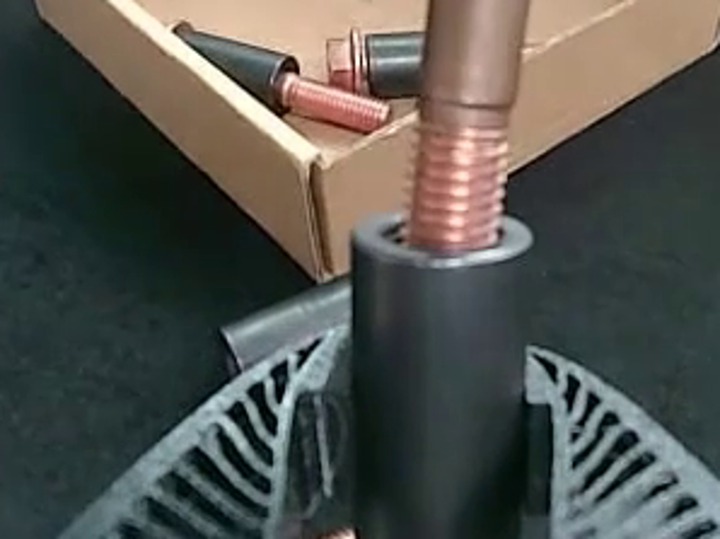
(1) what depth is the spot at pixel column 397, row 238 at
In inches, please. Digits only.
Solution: 4.5
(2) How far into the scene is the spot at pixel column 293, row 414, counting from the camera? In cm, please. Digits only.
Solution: 11.5
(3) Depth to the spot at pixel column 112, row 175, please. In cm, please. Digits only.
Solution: 32.4
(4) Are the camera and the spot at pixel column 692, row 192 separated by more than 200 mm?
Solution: Yes
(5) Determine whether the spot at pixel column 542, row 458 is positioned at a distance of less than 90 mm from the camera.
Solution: No
